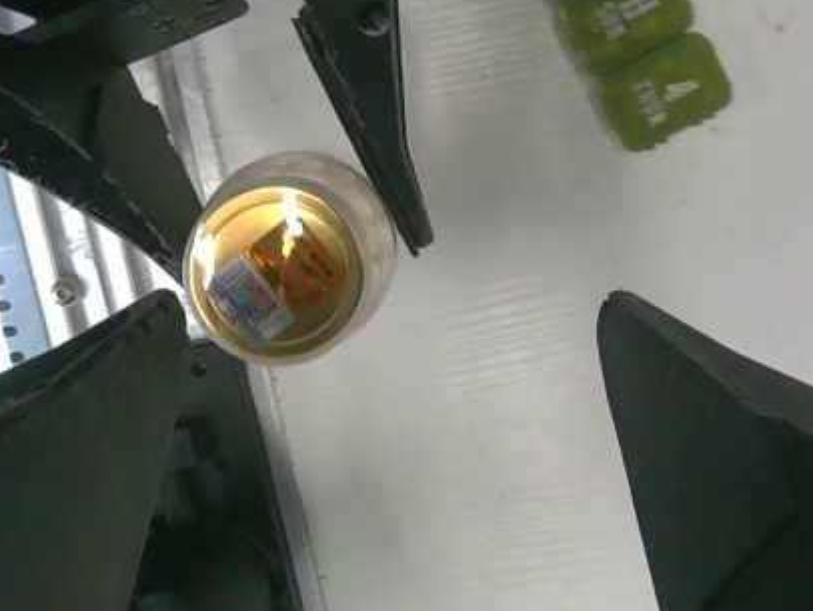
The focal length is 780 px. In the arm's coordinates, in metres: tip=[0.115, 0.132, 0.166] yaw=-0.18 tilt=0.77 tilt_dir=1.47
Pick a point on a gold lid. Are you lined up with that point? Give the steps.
Gold lid: at (275, 259)
Where the gripper would land if lowered straight down: (426, 216)
Error right in the image ~ -0.026 m
Error up in the image ~ 0.007 m (measured in the arm's xy plane; from this camera angle, the point appears below the landing spot)
Image right, in the arm's axes = (cos(yaw), sin(yaw)) = (cos(-0.18), sin(-0.18)) = (0.984, -0.179)
Image up, in the arm's axes = (-sin(yaw), cos(yaw)) = (0.179, 0.984)
Move = error right * image right + error up * image up = -0.026 * (0.984, -0.179) + 0.007 * (0.179, 0.984) = (-0.024, 0.012) m
Target = tip + move = (0.115, 0.132) + (-0.024, 0.012) = (0.091, 0.144) m
Distance to move = sqrt((-0.024)**2 + 0.012**2) = 0.027 m
Lined up (within 0.02 m)? 0.027 >= 0.02, so no
